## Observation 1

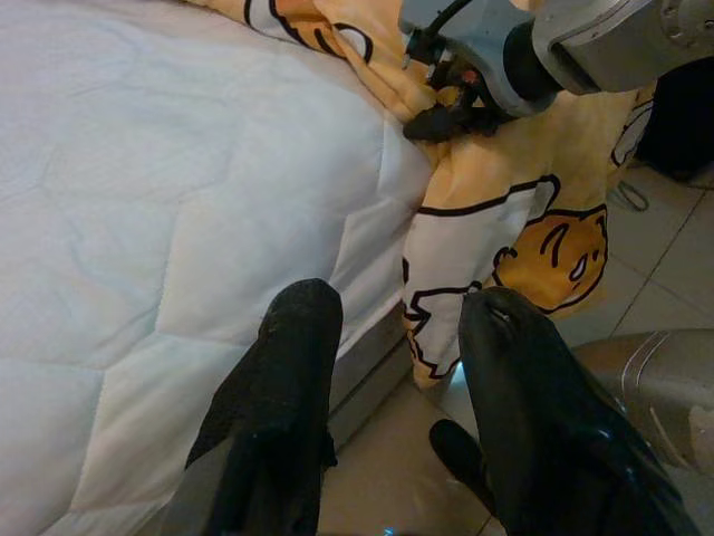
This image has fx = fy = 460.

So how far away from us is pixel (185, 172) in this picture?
About 12.3 inches from the camera.
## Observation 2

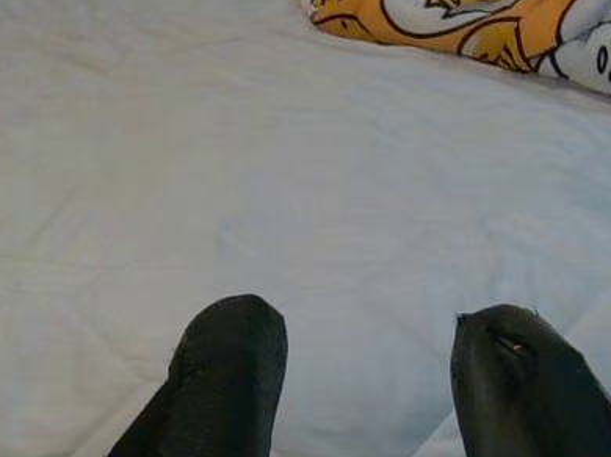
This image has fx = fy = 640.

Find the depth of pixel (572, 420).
Looks like 2.5 inches.
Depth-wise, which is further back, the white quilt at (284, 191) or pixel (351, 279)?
The white quilt at (284, 191).
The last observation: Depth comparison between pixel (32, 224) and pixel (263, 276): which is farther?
That's pixel (32, 224).
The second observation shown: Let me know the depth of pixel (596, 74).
That's 22.9 inches.
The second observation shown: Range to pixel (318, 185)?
It's about 20.1 inches away.
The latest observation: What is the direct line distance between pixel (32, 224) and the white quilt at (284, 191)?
About 7.6 inches, straight-line.
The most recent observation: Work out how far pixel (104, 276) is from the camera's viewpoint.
Looks like 17.2 inches.
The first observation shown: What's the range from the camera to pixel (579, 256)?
I'd say 18.6 inches.
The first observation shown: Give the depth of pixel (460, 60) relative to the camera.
Estimated at 11.8 inches.
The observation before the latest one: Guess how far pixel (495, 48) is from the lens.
That's 10.7 inches.
